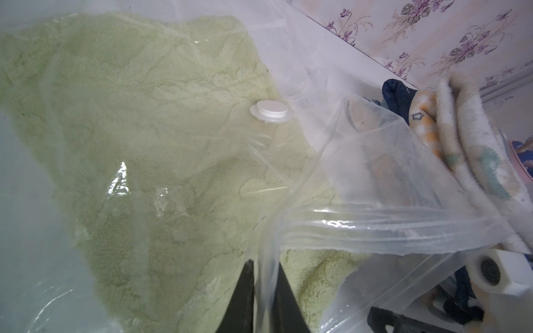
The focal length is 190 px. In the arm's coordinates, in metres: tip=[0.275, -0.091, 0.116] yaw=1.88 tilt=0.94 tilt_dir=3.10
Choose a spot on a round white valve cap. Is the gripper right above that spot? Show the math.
Round white valve cap: at (271, 111)
Going straight down, the gripper lands at: (222, 259)
Offset right in the picture ≈ 0.045 m
Offset up in the picture ≈ 0.160 m
Picture right, in the arm's axes = (cos(yaw), sin(yaw)) = (cos(1.88), sin(1.88)) = (-0.304, 0.953)
Picture up, in the arm's axes = (-sin(yaw), cos(yaw)) = (-0.953, -0.304)
Move = offset right × picture right + offset up × picture up = 0.045 × (-0.304, 0.953) + 0.160 × (-0.953, -0.304) = (-0.166, -0.006) m
Goal = tip + move = (0.275, -0.091) + (-0.166, -0.006) = (0.109, -0.097) m
Length of the move = √((-0.166)² + (-0.006)²) = 0.166 m
Lined up (within 0.02 m)? 0.166 ≥ 0.02, so no
